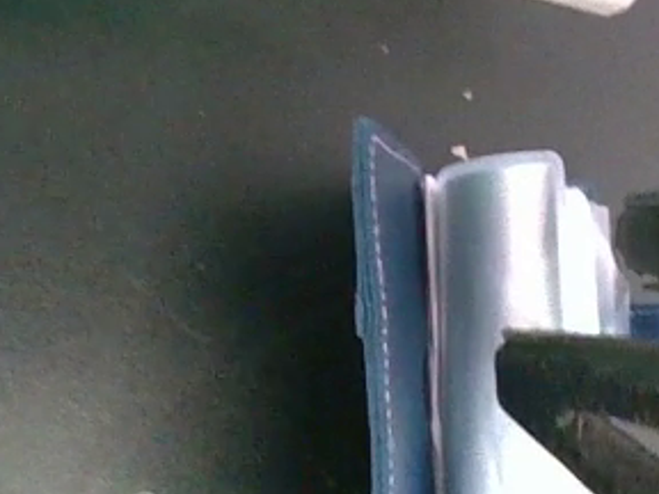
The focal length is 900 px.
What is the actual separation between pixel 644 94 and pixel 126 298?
0.676ft

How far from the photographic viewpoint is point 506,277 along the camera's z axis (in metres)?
0.191

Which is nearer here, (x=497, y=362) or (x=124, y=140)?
(x=497, y=362)

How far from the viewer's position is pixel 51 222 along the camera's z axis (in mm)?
182

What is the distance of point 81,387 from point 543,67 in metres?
0.173

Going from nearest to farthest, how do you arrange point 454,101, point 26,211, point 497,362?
point 497,362, point 26,211, point 454,101

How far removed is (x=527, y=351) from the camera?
0.151 meters

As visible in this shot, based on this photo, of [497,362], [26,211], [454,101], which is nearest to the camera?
[497,362]

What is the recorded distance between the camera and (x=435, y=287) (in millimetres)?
202

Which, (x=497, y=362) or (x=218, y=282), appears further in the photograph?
(x=218, y=282)

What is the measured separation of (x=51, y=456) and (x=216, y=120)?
8.0cm

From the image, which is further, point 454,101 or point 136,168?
point 454,101

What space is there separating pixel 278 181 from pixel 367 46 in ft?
0.158

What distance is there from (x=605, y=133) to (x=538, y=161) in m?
0.113

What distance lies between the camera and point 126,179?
0.193 metres

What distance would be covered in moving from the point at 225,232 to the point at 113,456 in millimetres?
54

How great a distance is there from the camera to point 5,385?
174mm

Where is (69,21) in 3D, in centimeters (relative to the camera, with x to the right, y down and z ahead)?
(-5.3, -4.6, 18.9)

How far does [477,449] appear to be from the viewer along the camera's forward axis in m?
0.193

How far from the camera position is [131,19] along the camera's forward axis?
0.646 ft

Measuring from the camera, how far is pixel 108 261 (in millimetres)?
189

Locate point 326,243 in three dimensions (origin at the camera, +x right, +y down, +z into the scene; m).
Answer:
(-0.001, -0.001, 0.222)

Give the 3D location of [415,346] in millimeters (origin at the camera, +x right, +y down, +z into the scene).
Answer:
(18, 21, 190)
